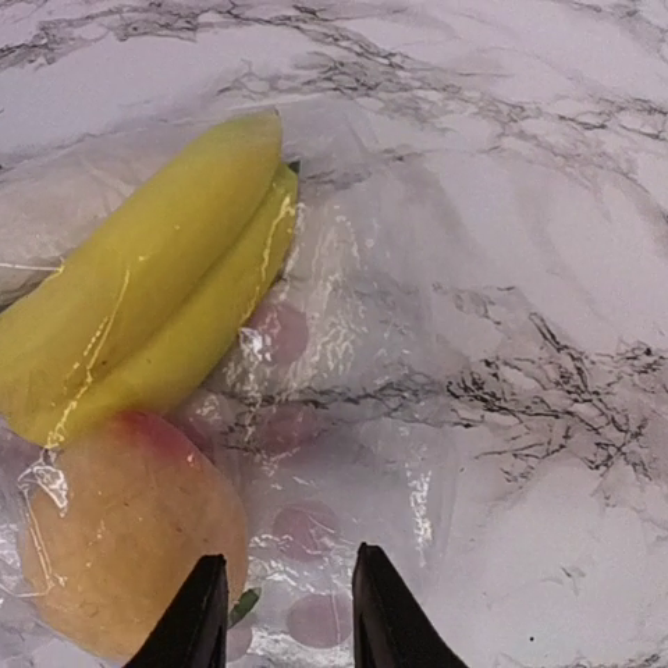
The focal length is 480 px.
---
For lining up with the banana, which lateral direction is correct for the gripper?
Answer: left
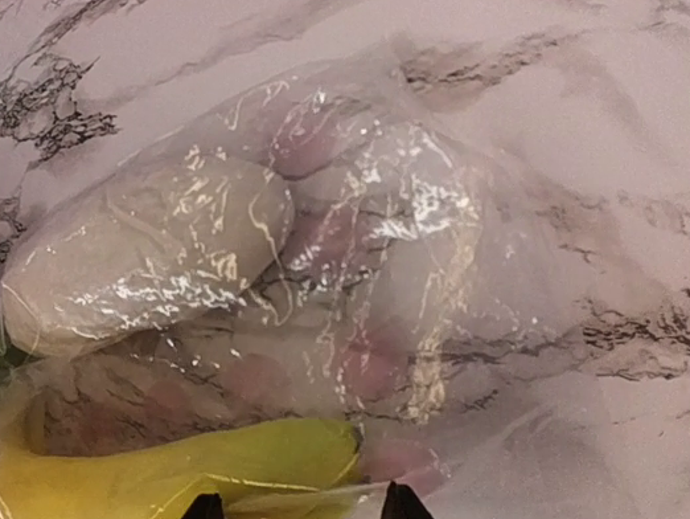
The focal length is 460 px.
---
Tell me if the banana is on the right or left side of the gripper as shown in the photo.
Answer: left
